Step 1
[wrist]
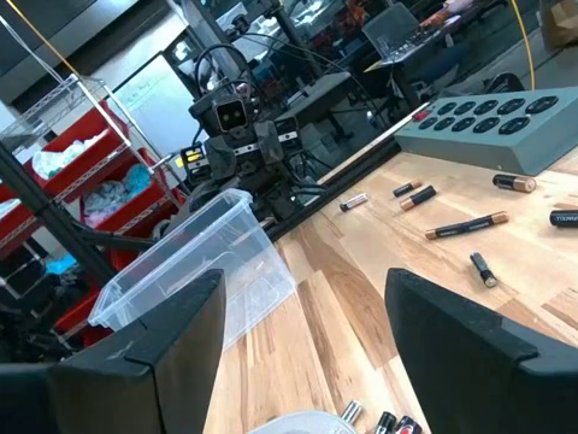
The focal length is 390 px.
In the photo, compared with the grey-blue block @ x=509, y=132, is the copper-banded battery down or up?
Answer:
down
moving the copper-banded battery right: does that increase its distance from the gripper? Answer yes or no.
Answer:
Yes.
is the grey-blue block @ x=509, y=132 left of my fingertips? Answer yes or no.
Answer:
No.
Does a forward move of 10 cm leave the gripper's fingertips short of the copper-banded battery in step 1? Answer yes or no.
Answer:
Yes.
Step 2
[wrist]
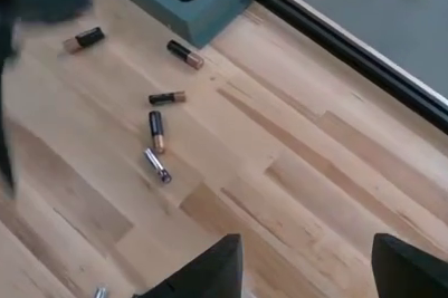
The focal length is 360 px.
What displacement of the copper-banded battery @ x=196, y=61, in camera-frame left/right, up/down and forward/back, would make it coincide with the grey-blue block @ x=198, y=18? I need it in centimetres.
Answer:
right by 0.5; up by 5.0; back by 1.0
